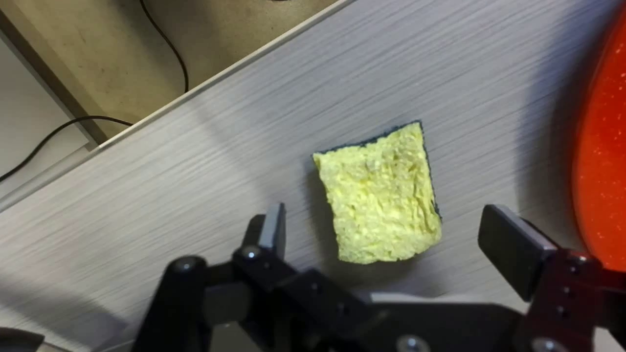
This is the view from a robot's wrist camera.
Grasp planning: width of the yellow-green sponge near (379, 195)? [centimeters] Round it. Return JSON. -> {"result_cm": 5}
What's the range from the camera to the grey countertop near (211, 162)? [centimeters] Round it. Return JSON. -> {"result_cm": 18}
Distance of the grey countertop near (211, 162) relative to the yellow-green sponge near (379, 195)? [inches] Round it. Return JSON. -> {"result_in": 3}
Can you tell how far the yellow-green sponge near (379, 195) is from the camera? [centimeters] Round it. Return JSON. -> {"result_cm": 17}
